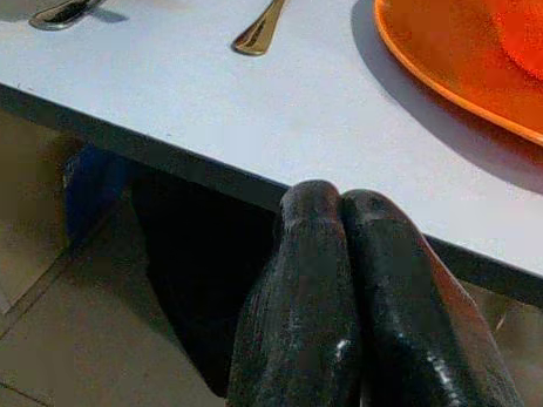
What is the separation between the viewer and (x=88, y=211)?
0.994 meters

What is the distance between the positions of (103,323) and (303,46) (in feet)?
2.543

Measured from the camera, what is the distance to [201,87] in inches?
8.84

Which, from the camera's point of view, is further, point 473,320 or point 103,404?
point 103,404

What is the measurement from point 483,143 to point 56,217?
2.824 feet

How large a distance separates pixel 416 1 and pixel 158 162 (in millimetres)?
210

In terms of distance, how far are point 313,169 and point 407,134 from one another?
0.181 feet

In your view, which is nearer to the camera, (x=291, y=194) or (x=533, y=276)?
(x=291, y=194)

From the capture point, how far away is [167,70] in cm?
23.1

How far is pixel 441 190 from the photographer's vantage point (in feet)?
0.626

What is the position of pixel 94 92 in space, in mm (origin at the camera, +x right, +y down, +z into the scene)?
(-78, -50, 212)

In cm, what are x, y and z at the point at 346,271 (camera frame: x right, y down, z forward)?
(1.1, 1.0, 6.8)

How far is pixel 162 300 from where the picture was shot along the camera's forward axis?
91.9 cm

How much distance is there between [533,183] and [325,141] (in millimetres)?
92

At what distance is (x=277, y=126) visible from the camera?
21.0 cm

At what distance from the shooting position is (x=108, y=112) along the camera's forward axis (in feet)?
0.667

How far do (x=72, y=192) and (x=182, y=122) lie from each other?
795mm

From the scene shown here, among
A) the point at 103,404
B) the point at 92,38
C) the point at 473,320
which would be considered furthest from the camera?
the point at 103,404

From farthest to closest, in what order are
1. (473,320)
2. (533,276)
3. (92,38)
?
(92,38) → (533,276) → (473,320)

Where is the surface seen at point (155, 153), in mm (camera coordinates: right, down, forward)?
(-48, -21, 197)

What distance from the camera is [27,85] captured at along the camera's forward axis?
0.211m

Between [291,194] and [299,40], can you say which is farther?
[299,40]

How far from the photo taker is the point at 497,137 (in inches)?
8.60
